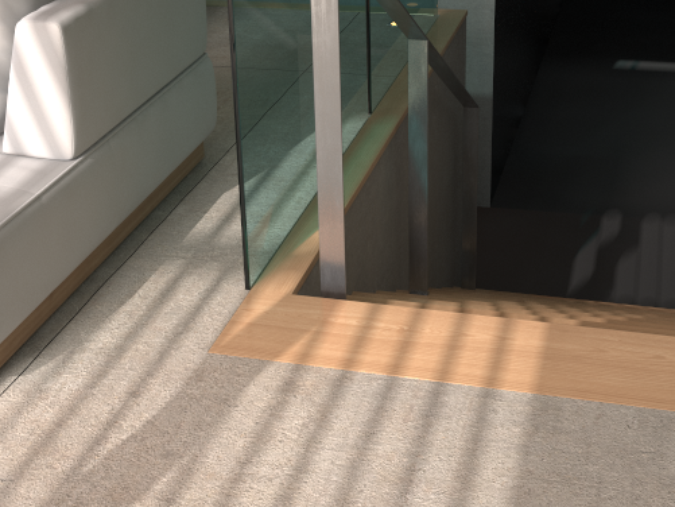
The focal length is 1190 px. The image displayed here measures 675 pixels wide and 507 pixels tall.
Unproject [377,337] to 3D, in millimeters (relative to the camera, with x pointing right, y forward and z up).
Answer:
(98, 2934, -203)

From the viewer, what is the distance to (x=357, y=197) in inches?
149

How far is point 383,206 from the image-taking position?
4182 millimetres

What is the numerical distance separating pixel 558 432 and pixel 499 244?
4.21 metres

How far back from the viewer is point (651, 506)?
92.7 inches

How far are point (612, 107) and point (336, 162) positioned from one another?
605cm

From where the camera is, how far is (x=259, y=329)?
2.98 meters

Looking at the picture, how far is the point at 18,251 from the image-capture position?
2746 mm

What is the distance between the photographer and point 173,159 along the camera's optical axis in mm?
3599

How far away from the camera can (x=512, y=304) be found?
4.43 metres

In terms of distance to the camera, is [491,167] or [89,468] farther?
[491,167]

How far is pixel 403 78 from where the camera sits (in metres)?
4.71

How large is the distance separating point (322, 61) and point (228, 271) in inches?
26.5

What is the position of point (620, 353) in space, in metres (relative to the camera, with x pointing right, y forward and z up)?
(0.66, 2.84, -0.23)

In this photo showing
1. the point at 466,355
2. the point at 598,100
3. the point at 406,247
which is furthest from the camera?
the point at 598,100

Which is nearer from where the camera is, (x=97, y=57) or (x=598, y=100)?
(x=97, y=57)

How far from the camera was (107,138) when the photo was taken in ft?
10.4

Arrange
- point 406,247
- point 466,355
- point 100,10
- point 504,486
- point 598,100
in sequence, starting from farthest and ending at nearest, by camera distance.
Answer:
point 598,100 > point 406,247 > point 100,10 > point 466,355 > point 504,486

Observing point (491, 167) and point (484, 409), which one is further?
point (491, 167)

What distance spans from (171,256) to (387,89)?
5.02ft

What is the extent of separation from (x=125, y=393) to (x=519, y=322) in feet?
3.19

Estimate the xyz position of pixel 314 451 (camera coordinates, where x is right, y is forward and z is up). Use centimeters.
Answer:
(-5, 253, -41)

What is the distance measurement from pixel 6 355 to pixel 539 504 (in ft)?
4.25
